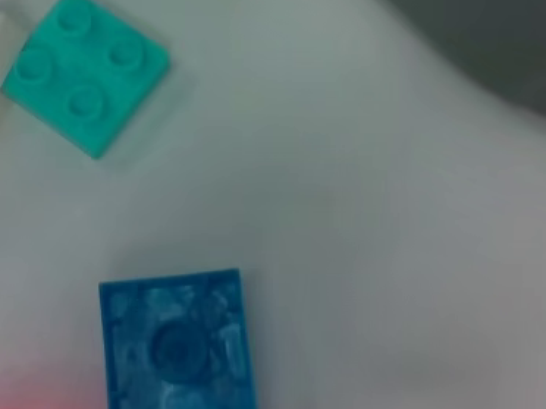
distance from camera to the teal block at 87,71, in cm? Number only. 21.9
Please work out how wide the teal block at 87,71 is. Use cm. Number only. 3.3
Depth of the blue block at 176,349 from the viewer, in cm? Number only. 19.4
